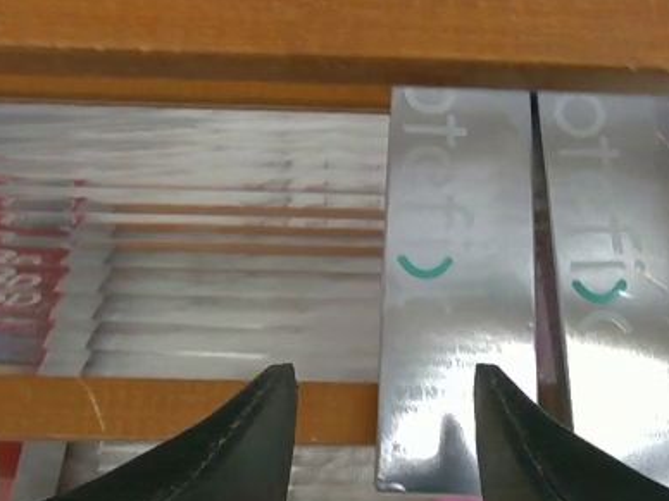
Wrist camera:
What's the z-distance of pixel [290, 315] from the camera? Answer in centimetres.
39.0 cm
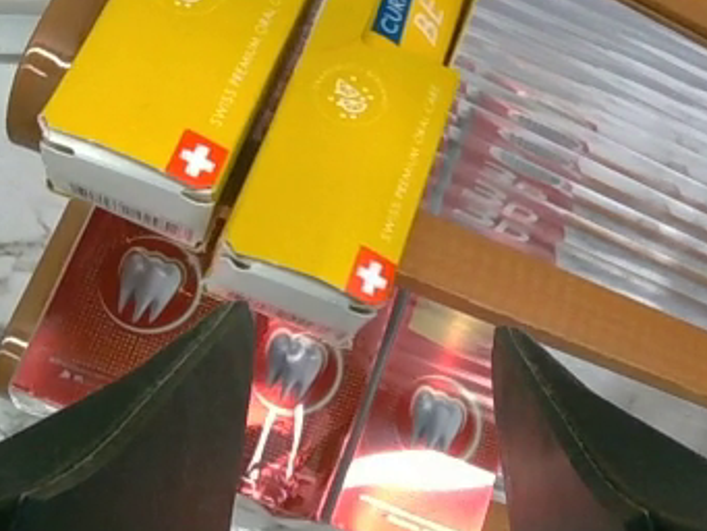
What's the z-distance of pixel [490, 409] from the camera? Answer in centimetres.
30.6 cm
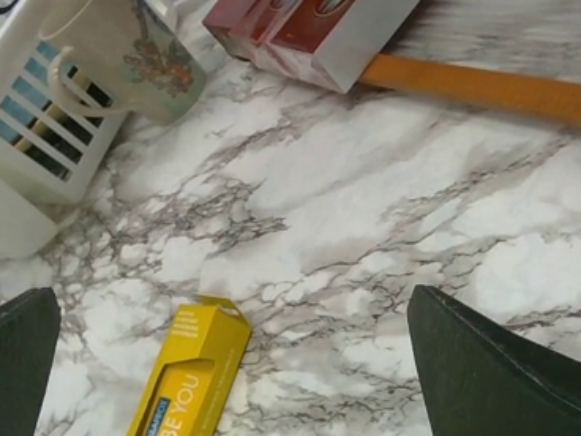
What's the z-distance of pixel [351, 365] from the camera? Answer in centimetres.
33.7 cm
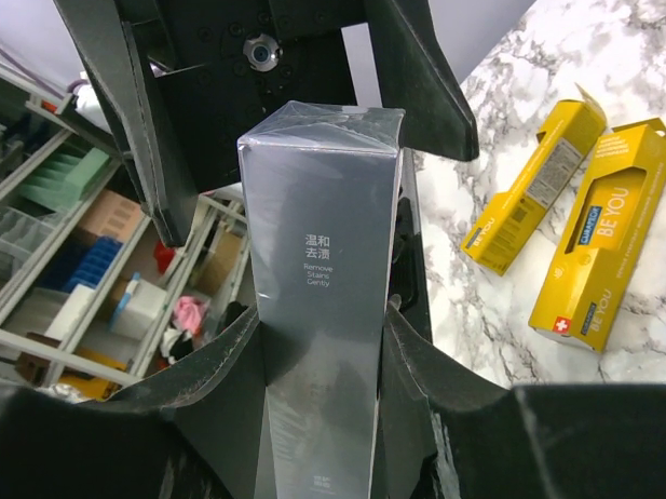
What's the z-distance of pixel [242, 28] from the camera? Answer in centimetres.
17.7 cm
